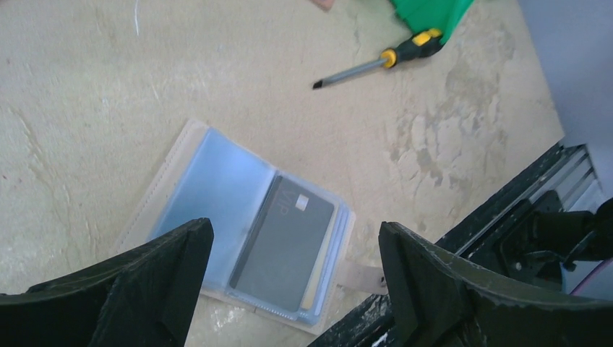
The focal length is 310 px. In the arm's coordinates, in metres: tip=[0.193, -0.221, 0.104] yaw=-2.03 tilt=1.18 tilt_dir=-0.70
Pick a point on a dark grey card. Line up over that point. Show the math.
Dark grey card: pixel (271, 275)
Where the gripper would land: (240, 238)
Gap right in the image: about 0.022 m
Gap up in the image: about -0.025 m
Image right, in the arm's axes = (cos(yaw), sin(yaw)) = (cos(-2.03), sin(-2.03)) = (-0.443, -0.896)
Image up, in the arm's axes = (-sin(yaw), cos(yaw)) = (0.896, -0.443)
Move = gap right * image right + gap up * image up = 0.022 * (-0.443, -0.896) + (-0.025) * (0.896, -0.443) = (-0.032, -0.009) m
New position = tip + move = (0.193, -0.221) + (-0.032, -0.009) = (0.161, -0.230) m
Distance to move = sqrt((-0.032)^2 + (-0.009)^2) = 0.033 m
Lined up before the move (within 0.02 m)? 0.033 >= 0.02, so no
